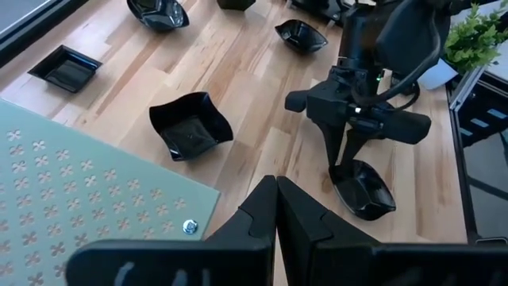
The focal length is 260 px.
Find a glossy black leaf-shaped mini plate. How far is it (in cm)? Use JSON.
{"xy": [300, 36], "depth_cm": 49.9}
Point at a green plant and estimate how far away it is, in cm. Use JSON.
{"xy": [475, 38], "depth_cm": 46.5}
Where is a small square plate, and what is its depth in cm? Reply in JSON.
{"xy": [67, 68], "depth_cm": 35.2}
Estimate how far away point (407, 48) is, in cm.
23.1
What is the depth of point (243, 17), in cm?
51.8
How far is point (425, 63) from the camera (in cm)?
23.5
